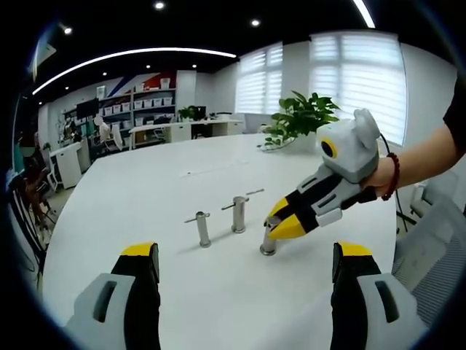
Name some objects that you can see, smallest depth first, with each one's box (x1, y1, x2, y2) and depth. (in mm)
green potted plant: [264, 91, 339, 152]; 746 mm
white desk: [129, 120, 243, 149]; 2702 mm
white window blind: [235, 43, 283, 114]; 3377 mm
white storage box: [122, 102, 130, 112]; 3573 mm
white storage box: [143, 99, 152, 108]; 3976 mm
white storage box: [160, 78, 170, 90]; 4072 mm
white storage box: [152, 98, 162, 106]; 4173 mm

